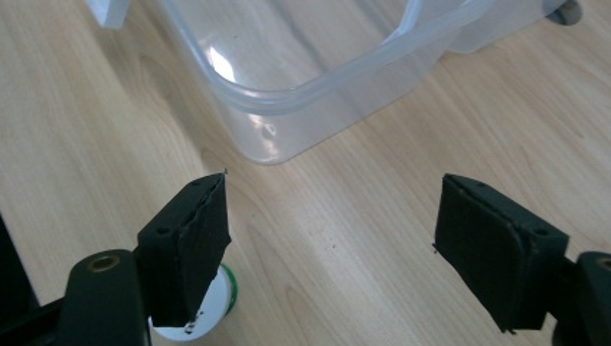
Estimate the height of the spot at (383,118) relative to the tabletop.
0 inches.
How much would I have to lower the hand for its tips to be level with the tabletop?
5 inches.
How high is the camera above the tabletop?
9 inches.
